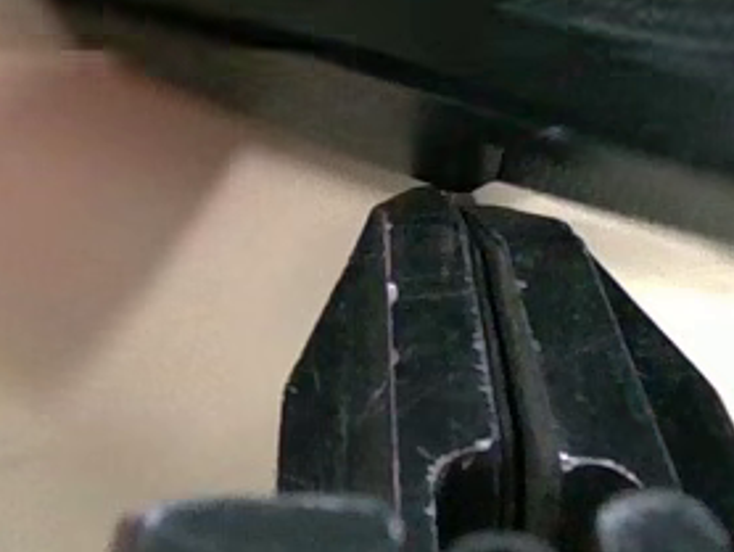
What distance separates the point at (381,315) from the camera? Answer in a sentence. The distance from the camera to the point at (381,315) comes out to 7.2 cm.
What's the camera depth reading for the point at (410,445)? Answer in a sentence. The camera sees the point at (410,445) at a depth of 6.3 cm.
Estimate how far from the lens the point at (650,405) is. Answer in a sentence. From the viewpoint of this photo, the point at (650,405) is 6.6 cm away.
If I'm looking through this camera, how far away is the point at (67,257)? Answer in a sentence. By my estimate, the point at (67,257) is 11.0 cm from the camera.
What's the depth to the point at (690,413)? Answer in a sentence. Relative to the camera, the point at (690,413) sits at a depth of 6.5 cm.
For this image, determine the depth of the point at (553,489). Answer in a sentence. From the viewpoint of this photo, the point at (553,489) is 6.3 cm away.
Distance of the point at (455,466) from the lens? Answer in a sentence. Relative to the camera, the point at (455,466) sits at a depth of 6.3 cm.
